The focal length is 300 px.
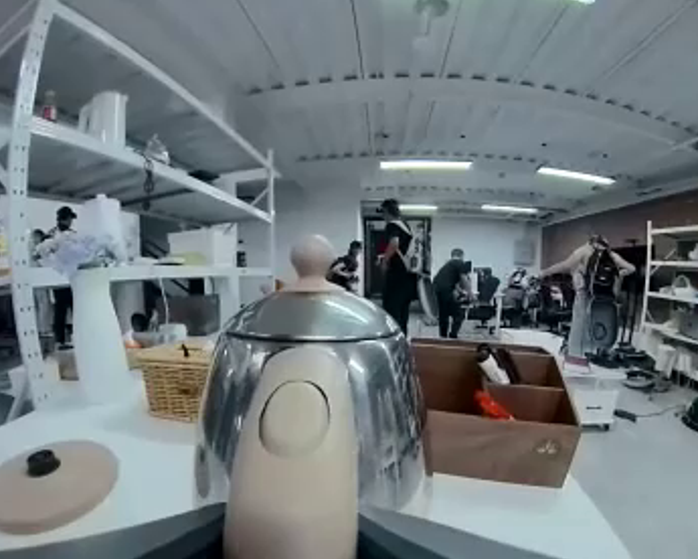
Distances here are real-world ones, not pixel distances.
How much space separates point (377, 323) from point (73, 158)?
123.5cm

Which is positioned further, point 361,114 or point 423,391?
point 361,114

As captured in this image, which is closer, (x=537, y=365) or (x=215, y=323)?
(x=537, y=365)

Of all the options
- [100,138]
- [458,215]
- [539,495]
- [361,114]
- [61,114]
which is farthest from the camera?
[458,215]

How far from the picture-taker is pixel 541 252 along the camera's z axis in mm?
5723

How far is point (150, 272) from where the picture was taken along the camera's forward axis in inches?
39.80

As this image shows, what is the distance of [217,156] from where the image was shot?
6.865 feet

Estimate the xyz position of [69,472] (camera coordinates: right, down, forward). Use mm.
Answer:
(-277, 179, 187)

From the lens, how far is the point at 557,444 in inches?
9.95

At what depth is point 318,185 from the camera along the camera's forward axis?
5.76 meters

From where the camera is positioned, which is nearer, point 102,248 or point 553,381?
point 553,381

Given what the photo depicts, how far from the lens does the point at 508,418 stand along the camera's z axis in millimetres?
277

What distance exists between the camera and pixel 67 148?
728 millimetres

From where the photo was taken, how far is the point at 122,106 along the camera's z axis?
969 millimetres

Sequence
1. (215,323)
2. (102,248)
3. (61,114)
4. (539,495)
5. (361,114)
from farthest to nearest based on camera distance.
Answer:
(361,114)
(215,323)
(61,114)
(102,248)
(539,495)

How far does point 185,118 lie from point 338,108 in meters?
2.37

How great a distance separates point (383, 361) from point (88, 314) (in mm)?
535

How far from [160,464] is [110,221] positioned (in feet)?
3.15

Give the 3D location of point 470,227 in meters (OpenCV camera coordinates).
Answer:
(2.292, -1.018, 5.887)

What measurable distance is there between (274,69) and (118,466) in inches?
129.77

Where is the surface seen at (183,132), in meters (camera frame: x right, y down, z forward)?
(-0.930, -0.911, 1.639)

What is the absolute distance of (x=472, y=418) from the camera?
10.89 inches

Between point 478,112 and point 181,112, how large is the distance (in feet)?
10.78
